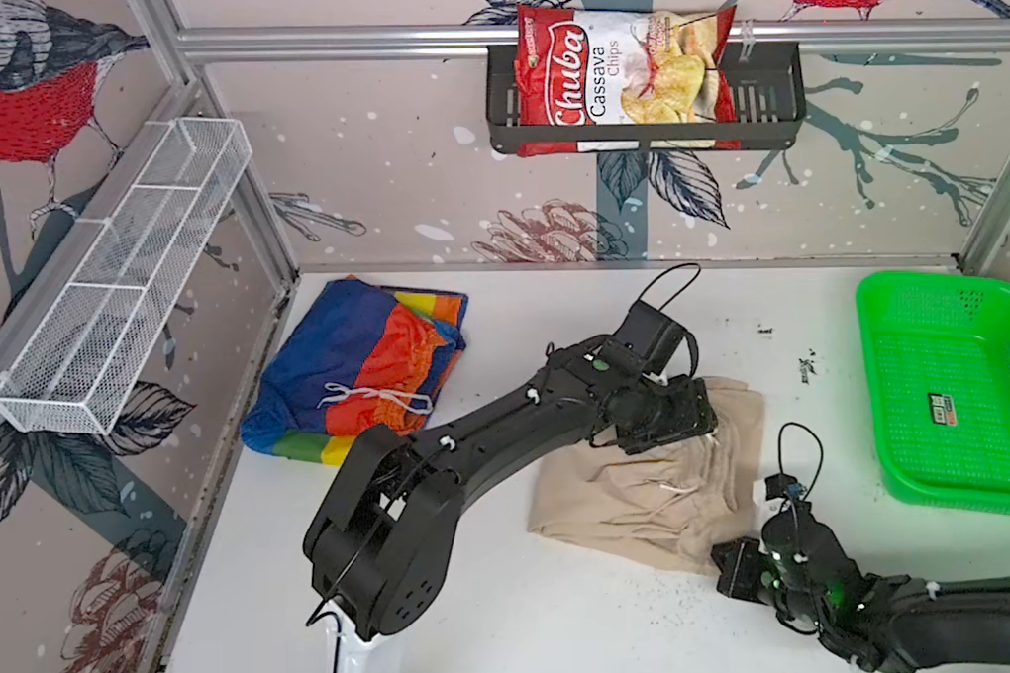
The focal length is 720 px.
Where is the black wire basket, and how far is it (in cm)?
(771, 113), 97.2 cm
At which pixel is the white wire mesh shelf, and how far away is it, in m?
(176, 177), 0.922 m
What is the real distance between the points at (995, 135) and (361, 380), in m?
1.030
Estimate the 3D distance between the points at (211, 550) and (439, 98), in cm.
68.0
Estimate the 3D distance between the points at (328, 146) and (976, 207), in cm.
106.5
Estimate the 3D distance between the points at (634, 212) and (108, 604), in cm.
89.8
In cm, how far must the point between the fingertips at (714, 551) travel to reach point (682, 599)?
7.3
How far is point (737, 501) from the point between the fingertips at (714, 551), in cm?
7.4
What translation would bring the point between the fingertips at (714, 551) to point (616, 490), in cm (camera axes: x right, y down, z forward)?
-12.3, -7.4, 1.5
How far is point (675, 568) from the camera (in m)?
0.887
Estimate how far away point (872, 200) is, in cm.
121.2
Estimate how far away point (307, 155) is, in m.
1.135
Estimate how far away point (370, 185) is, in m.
1.165
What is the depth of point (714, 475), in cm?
91.1
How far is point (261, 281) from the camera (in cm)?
124.5
